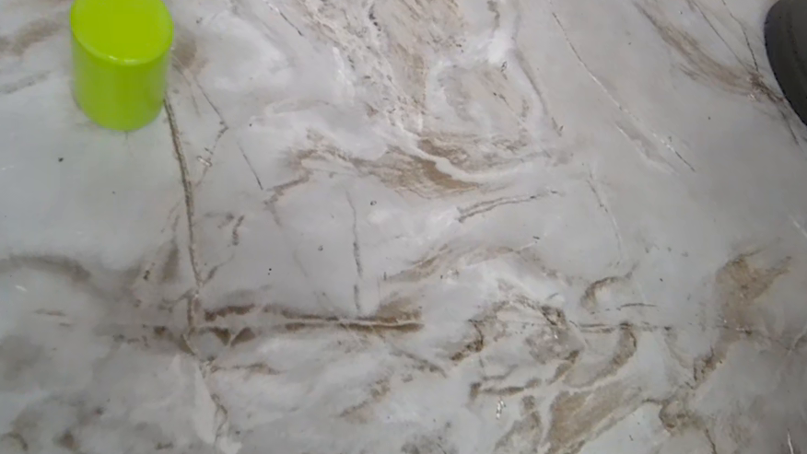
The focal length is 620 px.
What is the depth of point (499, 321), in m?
0.242
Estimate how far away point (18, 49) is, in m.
0.215
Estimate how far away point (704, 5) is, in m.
0.361
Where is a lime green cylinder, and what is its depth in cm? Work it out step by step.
Pixel: (121, 53)
Endpoints: (73, 55), (169, 55)
Apparent size = 169 - 73 = 96 px
Physical size ≈ 2.8 cm
Depth = focal length * physical size / apparent size = 620 * 2.8 / 96 = 18.1 cm
